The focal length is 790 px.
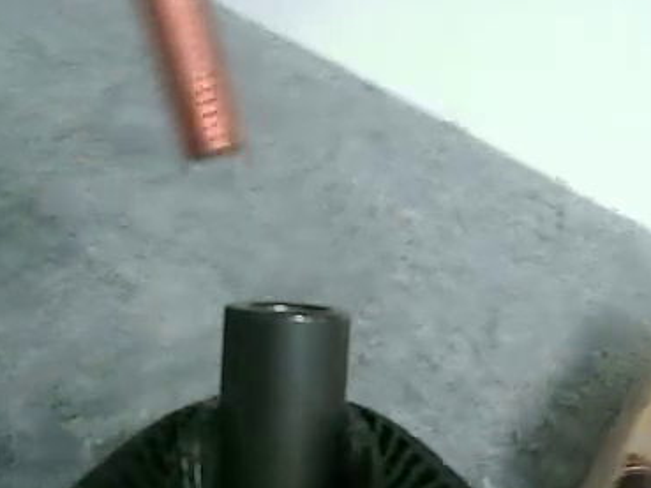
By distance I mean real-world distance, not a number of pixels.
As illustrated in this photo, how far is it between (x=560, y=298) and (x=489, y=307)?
0.04m

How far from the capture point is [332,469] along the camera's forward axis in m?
0.12

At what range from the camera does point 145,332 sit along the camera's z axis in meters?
0.28

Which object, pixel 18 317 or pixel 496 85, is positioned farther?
pixel 496 85

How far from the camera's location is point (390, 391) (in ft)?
0.95

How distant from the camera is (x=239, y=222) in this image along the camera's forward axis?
350 millimetres

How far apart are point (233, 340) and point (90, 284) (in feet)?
0.63

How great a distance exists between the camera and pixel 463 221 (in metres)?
0.40

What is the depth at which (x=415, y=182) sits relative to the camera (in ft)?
1.38

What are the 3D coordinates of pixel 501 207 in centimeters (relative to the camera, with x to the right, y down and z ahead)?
(9.4, -2.0, 42.6)

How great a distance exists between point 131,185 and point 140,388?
0.12 meters

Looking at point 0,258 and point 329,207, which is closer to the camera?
point 0,258

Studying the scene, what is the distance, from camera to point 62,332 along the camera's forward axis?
27.0cm

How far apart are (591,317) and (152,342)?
20.3 cm

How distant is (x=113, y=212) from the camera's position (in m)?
0.33

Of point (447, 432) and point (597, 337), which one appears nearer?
point (447, 432)

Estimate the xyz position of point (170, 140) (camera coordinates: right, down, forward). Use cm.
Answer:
(-7.5, -5.1, 38.8)
